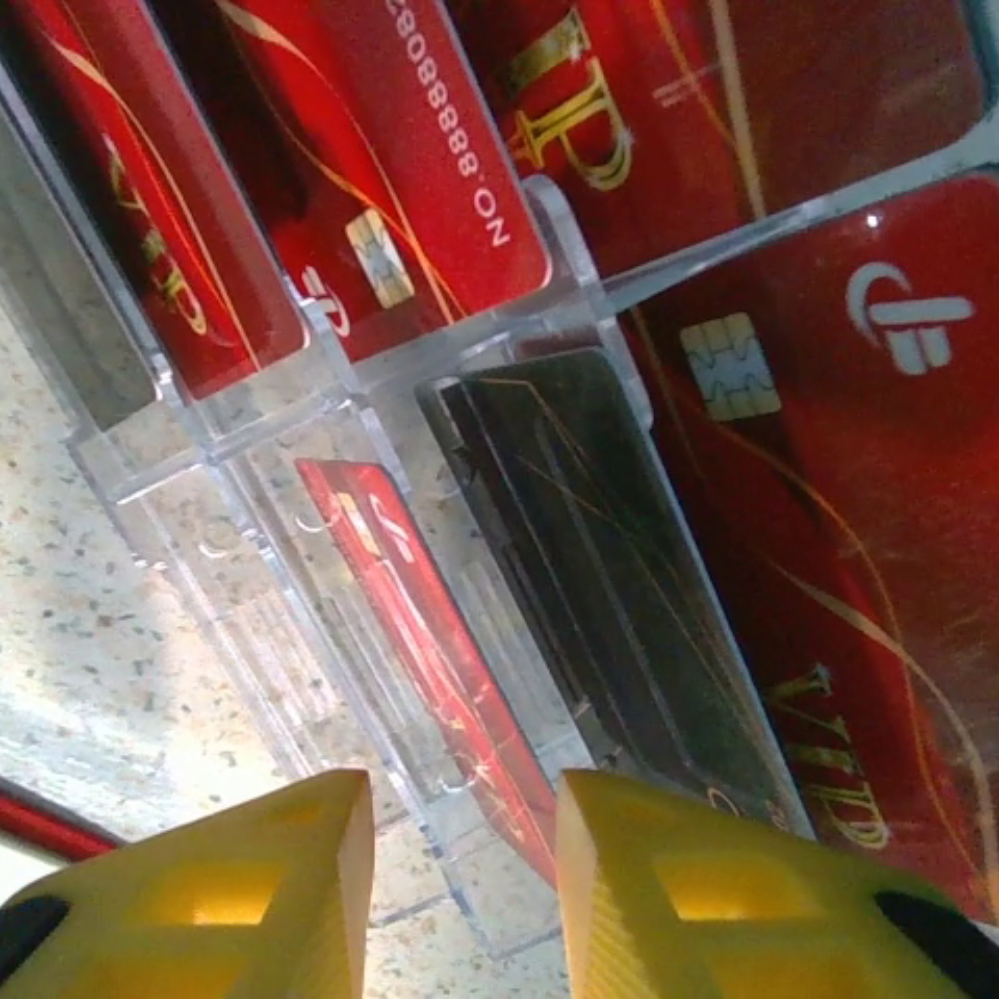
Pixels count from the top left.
How far laterally do the gripper fingers have to travel to be aligned with the red credit card near 873,436?
A. 0.039 m to the right
B. 0.039 m to the left
A
How far vertically does the red credit card near 873,436 sit from the gripper's forward line, in the gripper's own frame?
A. 0.044 m down
B. 0.044 m up
B
